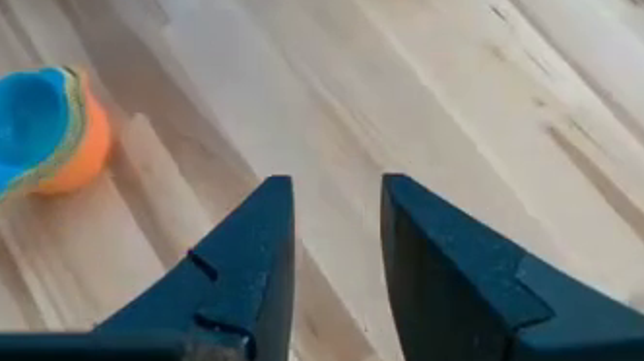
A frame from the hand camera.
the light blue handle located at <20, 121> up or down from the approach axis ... down
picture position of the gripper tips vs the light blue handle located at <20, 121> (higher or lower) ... lower
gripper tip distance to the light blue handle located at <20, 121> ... 36.4 centimeters
